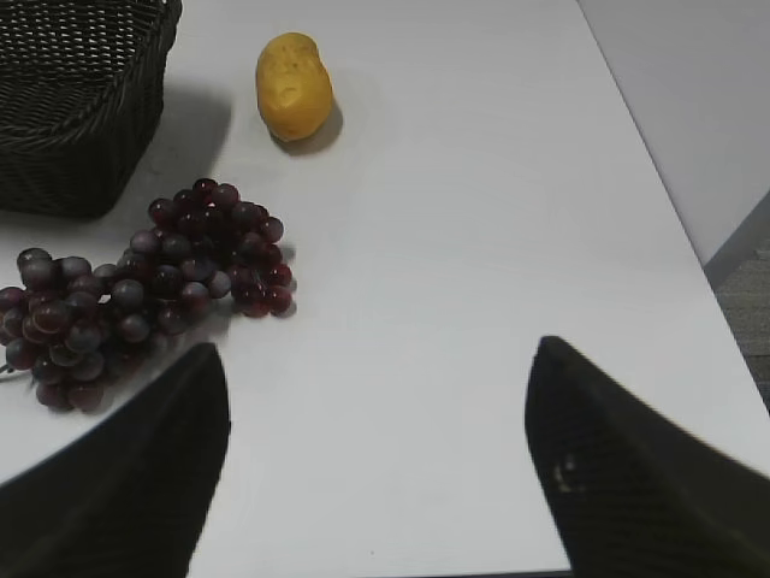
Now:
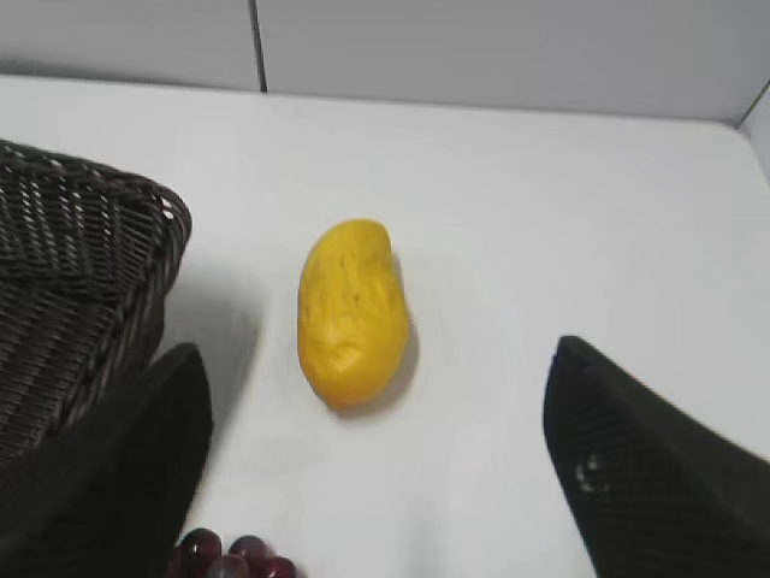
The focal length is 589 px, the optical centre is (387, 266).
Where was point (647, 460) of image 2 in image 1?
on the gripper
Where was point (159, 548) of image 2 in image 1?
on the gripper
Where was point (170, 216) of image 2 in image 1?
[168, 9]
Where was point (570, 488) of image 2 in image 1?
on the gripper
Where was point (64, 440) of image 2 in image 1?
on the gripper
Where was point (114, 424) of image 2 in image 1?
on the gripper
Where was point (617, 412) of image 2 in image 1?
on the gripper
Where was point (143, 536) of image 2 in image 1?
on the gripper
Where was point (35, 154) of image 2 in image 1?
out of view
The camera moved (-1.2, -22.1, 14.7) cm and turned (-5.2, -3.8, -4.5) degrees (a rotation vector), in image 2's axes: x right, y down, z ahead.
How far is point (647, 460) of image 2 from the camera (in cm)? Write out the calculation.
In image 1: it moves with the camera, so can't triangulate
Depth by eye ≈ 8.1 cm
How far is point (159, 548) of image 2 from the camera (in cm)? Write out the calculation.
In image 1: it moves with the camera, so can't triangulate
Depth by eye ≈ 9.8 cm
